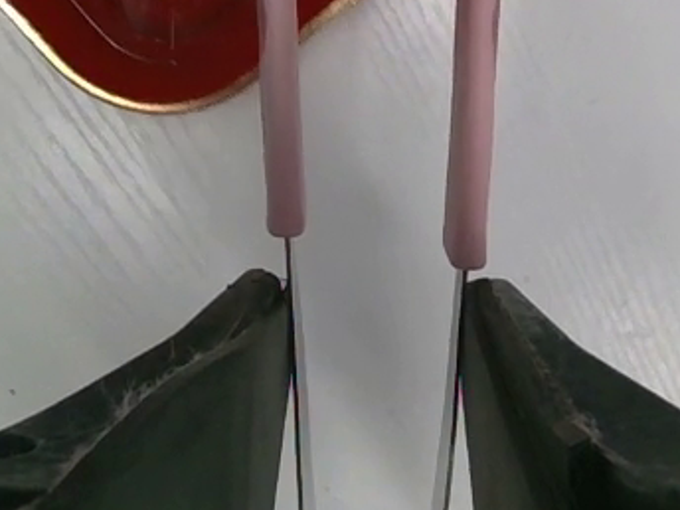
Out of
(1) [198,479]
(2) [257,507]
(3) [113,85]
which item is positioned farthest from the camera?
(3) [113,85]

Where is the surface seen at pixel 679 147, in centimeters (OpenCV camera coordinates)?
(9.1, -2.9, 22.1)

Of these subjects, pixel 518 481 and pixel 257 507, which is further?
pixel 257 507

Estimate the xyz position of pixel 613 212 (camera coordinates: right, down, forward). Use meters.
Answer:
(0.074, -0.012, 0.226)

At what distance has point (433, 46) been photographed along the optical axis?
0.207 meters

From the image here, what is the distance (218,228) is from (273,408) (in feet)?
0.320

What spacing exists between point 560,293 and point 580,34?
0.231 feet

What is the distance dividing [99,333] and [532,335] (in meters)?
0.147

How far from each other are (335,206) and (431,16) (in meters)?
0.054

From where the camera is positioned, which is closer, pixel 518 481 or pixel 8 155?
pixel 518 481

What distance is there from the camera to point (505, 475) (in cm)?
9.5

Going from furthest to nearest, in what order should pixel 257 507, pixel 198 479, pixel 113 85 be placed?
pixel 113 85 → pixel 257 507 → pixel 198 479

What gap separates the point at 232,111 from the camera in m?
0.209

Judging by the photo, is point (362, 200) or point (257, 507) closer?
point (257, 507)

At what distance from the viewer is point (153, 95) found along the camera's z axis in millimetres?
190

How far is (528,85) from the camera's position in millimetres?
212

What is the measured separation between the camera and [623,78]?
21.4cm

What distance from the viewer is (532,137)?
217 mm

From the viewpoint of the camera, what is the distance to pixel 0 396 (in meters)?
0.230

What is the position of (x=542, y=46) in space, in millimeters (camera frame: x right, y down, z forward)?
(51, -53, 209)

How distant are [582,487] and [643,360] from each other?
0.192 meters

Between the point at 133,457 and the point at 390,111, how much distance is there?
15.4 cm

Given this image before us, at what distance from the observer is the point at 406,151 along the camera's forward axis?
0.708 feet
